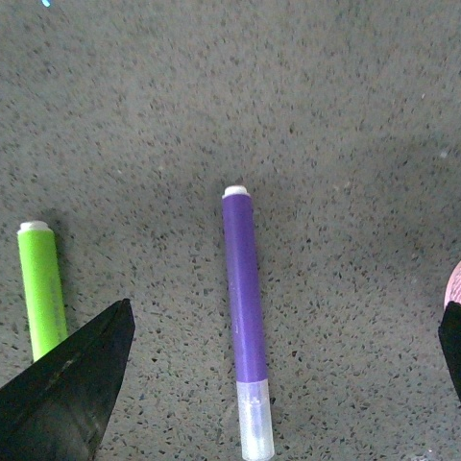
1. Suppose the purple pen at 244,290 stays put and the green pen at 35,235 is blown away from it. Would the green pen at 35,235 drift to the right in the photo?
No.
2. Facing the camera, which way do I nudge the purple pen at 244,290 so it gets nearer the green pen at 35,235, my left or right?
Right.
